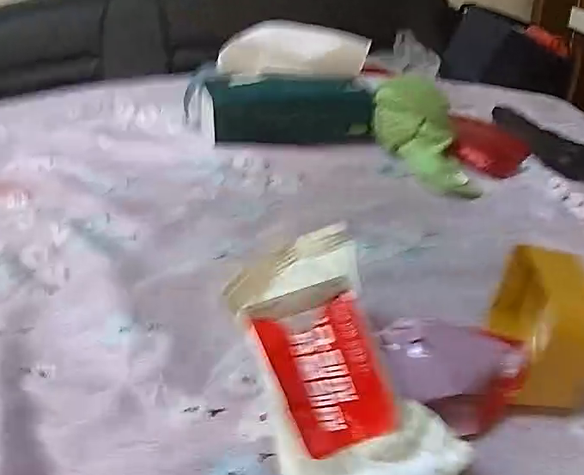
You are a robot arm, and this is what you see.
Report the depth value at point (91, 71). I need it in cm.
Answer: 135.9cm.
Report the depth value at point (484, 409). I need it in cm.
Answer: 20.9cm.
Report the depth value at point (78, 458). I need it in cm.
Answer: 18.9cm.
Report the depth value at point (27, 167). I need it in cm.
Answer: 43.3cm.
